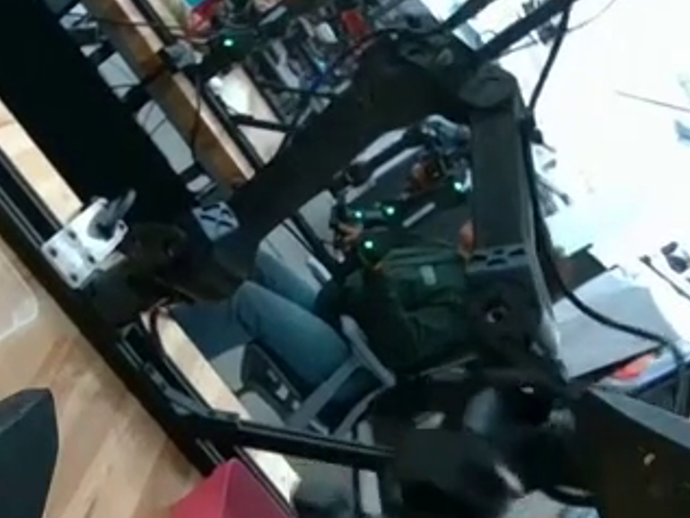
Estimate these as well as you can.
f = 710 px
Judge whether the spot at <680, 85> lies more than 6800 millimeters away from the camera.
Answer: No.
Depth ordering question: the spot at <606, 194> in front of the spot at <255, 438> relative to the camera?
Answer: No.
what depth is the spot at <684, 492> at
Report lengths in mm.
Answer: Approximately 87 millimeters.
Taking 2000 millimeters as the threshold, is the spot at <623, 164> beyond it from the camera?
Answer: Yes.
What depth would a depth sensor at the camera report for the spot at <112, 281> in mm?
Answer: Approximately 653 millimeters.
